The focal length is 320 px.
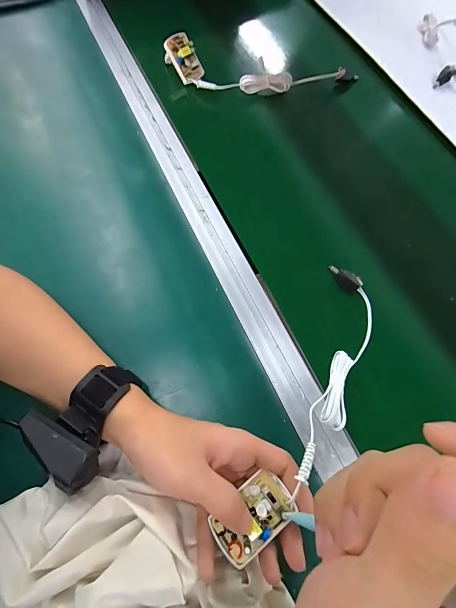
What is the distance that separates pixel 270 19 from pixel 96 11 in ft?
1.29

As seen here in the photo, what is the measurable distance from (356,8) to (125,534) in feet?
3.37

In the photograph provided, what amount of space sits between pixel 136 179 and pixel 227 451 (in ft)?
1.14

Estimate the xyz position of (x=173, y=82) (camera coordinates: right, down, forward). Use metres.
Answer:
(-0.091, -0.369, 0.527)

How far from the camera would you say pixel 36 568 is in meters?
0.22

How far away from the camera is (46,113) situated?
0.49 m

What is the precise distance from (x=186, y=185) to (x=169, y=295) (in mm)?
160

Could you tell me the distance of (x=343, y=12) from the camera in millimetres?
704

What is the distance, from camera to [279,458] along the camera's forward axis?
0.24 metres

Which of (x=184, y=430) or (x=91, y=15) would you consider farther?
(x=91, y=15)

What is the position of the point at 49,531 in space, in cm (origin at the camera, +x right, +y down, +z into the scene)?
(-12.4, 15.8, 22.0)

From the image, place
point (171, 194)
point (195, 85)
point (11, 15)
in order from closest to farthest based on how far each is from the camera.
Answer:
point (171, 194) → point (195, 85) → point (11, 15)

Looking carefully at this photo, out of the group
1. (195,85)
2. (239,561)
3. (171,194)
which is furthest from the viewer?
(195,85)

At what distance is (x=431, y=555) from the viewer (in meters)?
0.08

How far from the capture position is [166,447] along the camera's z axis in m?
0.23

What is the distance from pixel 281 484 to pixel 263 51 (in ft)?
3.20

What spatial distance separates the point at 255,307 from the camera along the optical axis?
1.126ft

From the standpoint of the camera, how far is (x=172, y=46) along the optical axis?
18.52 inches

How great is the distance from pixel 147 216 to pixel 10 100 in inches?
13.49

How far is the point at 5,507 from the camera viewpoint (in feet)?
0.83

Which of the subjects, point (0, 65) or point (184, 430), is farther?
point (0, 65)

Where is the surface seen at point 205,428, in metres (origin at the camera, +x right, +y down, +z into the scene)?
(-0.017, 0.095, 0.242)

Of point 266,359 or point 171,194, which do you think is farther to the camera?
point 171,194
